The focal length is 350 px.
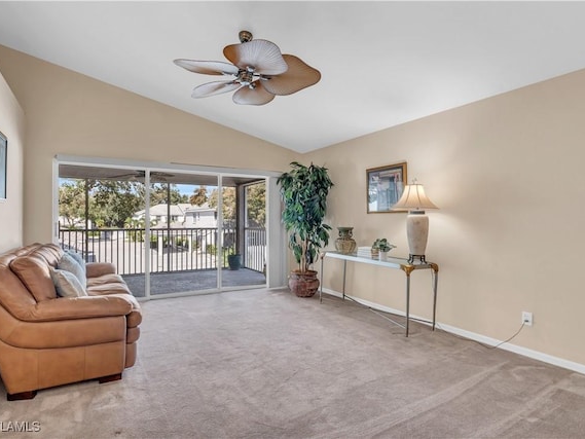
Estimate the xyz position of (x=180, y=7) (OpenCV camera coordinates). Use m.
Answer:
(-0.89, -1.69, 2.84)

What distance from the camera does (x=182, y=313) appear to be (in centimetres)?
433

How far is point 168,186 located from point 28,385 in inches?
131

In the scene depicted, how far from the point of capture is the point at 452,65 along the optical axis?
2.92 m

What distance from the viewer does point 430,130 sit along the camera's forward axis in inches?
152

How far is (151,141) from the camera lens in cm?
498

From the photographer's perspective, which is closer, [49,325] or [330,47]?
[49,325]

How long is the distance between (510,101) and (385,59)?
47.4 inches

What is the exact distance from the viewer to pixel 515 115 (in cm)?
309

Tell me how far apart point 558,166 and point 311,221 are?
10.1 feet

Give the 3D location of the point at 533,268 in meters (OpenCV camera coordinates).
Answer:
(2.05, 0.42, 2.98)

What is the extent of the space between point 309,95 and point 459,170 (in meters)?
1.79

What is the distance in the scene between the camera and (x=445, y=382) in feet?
8.13

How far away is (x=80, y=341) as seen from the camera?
240 cm

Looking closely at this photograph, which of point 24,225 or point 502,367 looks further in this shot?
point 24,225

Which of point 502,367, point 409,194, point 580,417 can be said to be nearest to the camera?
point 580,417

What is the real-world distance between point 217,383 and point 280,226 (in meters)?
3.65

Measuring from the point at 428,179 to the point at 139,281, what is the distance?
4.23 meters

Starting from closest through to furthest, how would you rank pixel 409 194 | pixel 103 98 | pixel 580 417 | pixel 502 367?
pixel 580 417 < pixel 502 367 < pixel 409 194 < pixel 103 98

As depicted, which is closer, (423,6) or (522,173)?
(423,6)

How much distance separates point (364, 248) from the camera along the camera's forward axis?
4.30m

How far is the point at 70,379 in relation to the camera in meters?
2.39

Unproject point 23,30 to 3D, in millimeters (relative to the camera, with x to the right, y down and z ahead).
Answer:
(-2762, -1941, 3669)
